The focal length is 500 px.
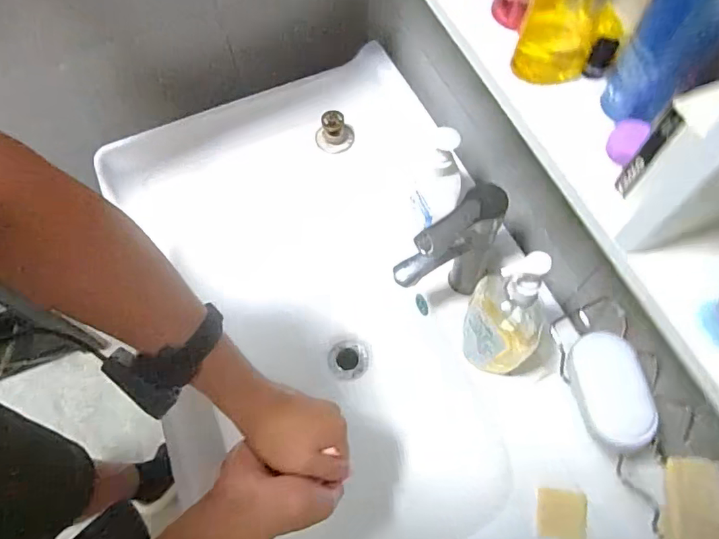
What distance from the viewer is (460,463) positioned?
61.6cm

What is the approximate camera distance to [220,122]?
772mm

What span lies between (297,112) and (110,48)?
0.990 ft

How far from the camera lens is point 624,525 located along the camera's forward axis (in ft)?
1.64

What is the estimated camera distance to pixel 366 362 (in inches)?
29.10

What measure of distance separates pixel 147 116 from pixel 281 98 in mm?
253

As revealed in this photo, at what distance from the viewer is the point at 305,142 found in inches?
31.08

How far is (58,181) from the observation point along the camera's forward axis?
1.108 feet

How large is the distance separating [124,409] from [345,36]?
114.4cm

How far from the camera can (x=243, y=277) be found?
793 mm

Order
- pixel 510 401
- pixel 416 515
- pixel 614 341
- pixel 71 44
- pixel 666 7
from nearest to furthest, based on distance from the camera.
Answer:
pixel 666 7
pixel 614 341
pixel 416 515
pixel 510 401
pixel 71 44

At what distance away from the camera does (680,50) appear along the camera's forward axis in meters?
0.26

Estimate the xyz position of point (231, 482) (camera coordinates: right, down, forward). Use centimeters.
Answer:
(-10.6, 17.6, 41.0)

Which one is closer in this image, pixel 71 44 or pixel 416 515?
pixel 416 515

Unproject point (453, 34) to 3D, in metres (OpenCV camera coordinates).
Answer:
(0.069, -0.174, 0.367)

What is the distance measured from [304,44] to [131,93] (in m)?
0.30

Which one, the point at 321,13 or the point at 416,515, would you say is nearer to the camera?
the point at 416,515

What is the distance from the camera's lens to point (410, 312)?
76.2cm

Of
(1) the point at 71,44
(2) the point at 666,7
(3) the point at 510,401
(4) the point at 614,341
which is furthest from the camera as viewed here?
(1) the point at 71,44

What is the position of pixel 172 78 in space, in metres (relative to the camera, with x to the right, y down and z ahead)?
(-0.310, -0.318, 0.826)

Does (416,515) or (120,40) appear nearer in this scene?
(416,515)

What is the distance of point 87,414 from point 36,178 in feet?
4.08

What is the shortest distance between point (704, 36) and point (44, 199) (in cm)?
39.6
